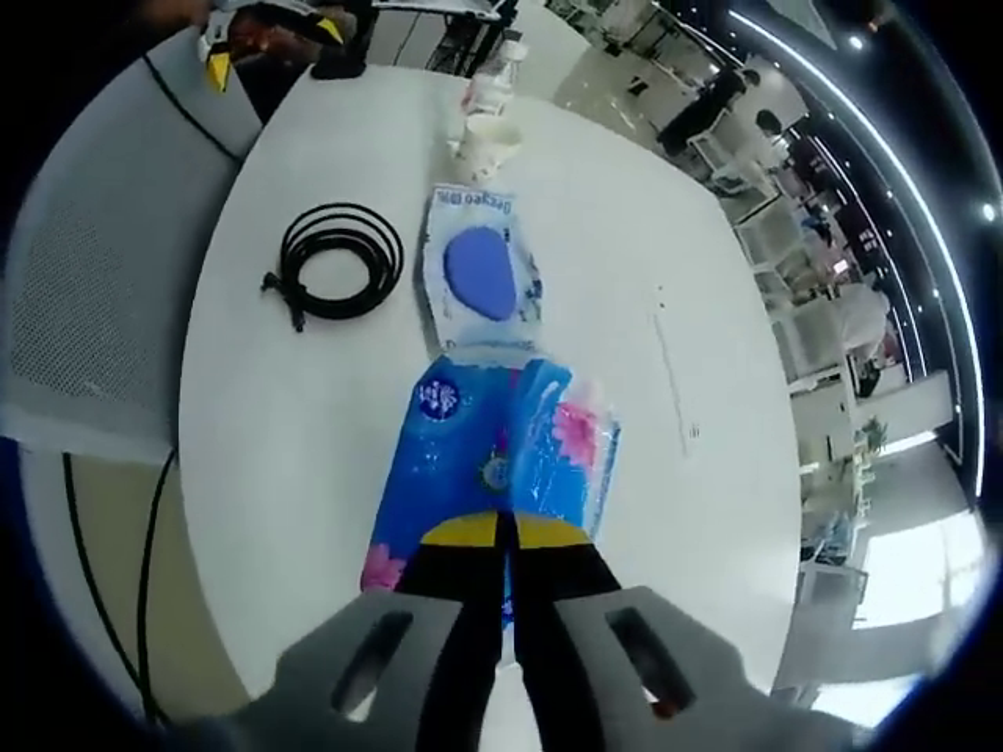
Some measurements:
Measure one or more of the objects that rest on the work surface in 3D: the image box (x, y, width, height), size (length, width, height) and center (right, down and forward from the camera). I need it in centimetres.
coiled black cable: [262, 202, 141, 130], [14.2, 12.6, 2.7], [-15.9, -11.1, 25.8] cm
blue white packet: [422, 183, 120, 168], [19.7, 12.8, 2.1], [-1.7, -11.8, 33.0] cm

